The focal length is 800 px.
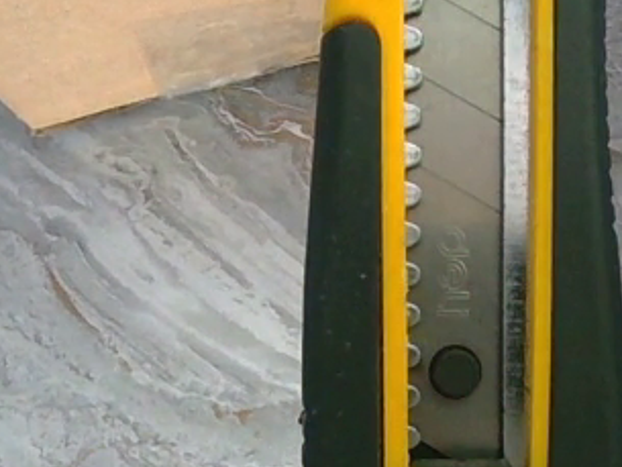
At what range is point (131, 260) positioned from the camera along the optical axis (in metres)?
0.26

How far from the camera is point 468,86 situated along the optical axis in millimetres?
84

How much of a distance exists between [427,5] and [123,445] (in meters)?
0.20

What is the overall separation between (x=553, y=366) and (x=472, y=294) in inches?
0.54

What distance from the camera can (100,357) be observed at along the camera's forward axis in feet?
0.83

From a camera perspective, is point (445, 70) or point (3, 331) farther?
point (3, 331)

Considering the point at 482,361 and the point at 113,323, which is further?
the point at 113,323

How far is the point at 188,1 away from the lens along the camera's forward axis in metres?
0.21

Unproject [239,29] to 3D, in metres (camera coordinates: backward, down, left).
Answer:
(-0.233, -0.057, 0.019)

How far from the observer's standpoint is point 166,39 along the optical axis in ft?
0.76

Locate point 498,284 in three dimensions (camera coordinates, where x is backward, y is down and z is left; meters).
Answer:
(-0.082, 0.005, -0.020)

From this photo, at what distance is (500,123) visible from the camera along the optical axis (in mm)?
83

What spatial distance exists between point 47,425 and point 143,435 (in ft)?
0.09

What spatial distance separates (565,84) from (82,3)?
15.8 cm

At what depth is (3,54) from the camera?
219 millimetres

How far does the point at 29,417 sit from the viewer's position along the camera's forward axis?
0.820 feet

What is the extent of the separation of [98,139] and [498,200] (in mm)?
201

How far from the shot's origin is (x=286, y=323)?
251 mm

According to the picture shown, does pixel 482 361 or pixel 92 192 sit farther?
pixel 92 192

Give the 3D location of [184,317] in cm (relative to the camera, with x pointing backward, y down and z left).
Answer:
(-25.3, 2.6, 3.8)

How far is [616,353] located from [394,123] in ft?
0.10
